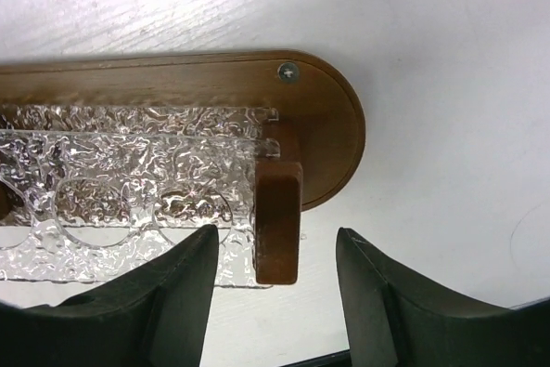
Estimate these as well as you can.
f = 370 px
What distance along the pointing axis separates the jaws from the tray at (322,106)? Reply in plain English.
Answer:
The tray at (322,106): 89 mm.
left or right of the gripper, the tray at (322,106)? Reply in plain English.
Answer:
Right, no doubt.
